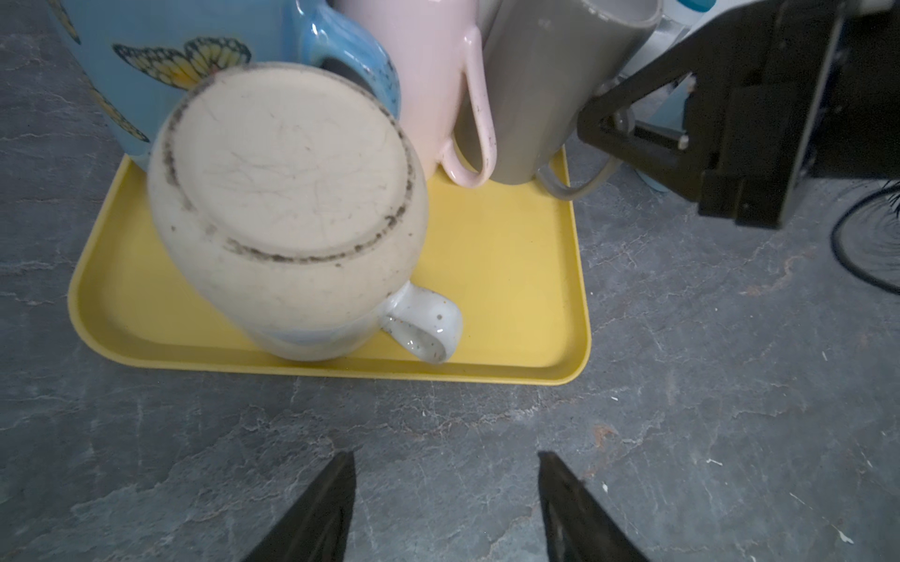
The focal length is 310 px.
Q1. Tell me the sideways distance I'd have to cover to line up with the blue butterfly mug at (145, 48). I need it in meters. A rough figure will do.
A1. Probably 0.09 m left.

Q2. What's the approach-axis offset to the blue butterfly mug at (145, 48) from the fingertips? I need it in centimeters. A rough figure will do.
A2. 5 cm or so.

